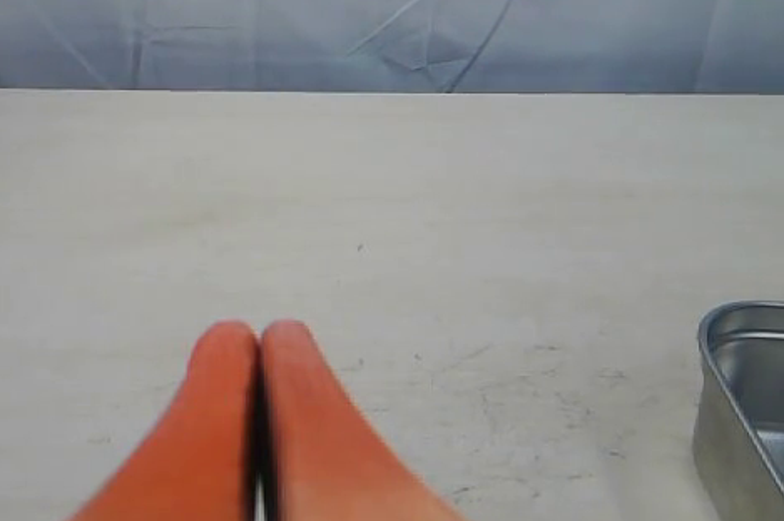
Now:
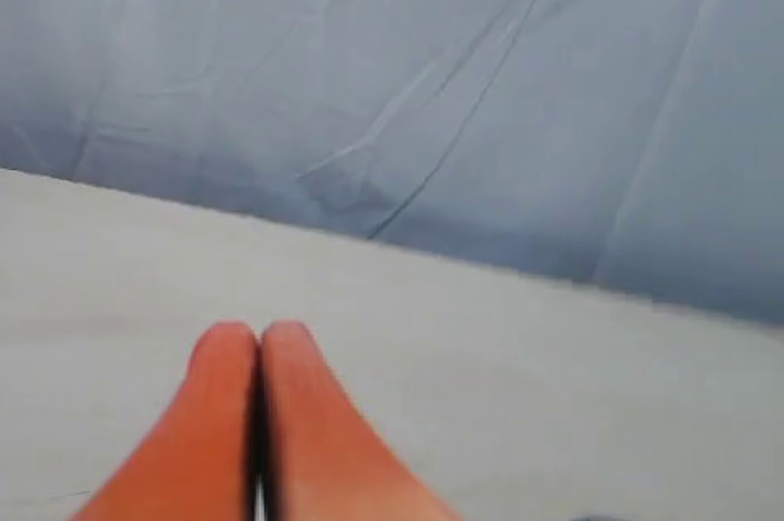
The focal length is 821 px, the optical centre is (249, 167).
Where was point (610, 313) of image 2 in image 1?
[718, 121]
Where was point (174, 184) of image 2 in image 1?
[236, 74]
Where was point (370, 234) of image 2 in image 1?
[448, 86]
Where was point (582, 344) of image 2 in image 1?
[691, 158]
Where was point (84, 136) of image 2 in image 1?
[136, 42]
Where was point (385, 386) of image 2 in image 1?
[482, 234]
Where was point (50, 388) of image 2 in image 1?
[144, 288]
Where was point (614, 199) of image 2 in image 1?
[708, 0]
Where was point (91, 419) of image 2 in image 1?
[188, 311]
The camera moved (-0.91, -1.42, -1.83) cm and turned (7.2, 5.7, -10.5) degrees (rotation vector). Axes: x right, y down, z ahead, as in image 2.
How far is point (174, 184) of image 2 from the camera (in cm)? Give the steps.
In image 1: (236, 74)
Lens distortion: small
Without the rotation = (236, 74) rotated by (-7.2, -5.7, 10.5) degrees = (162, 169)
Parallax in y = 169 - 184 = -15 px
Pixels from centre = 169 - 167 = 2 px
Depth = (focal length * move down - pixels from centre * move ahead) / parallax = (821 * (-1.42) - 2 * (-1.83)) / (-15) = (-1165.82 - (-3.66)) / (-15) = -1162.16 / (-15) = 77.5 cm
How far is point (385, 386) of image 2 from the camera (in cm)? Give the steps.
In image 1: (482, 234)
Lens distortion: small
Without the rotation = (482, 234) rotated by (-7.2, -5.7, 10.5) degrees = (375, 371)
Parallax in y = 371 - 386 = -15 px
Pixels from centre = 371 - 167 = 204 px
Depth = (focal length * move down - pixels from centre * move ahead) / parallax = (821 * (-1.42) - 204 * (-1.83)) / (-15) = (-1165.82 - (-373.32)) / (-15) = -792.5 / (-15) = 52.8 cm
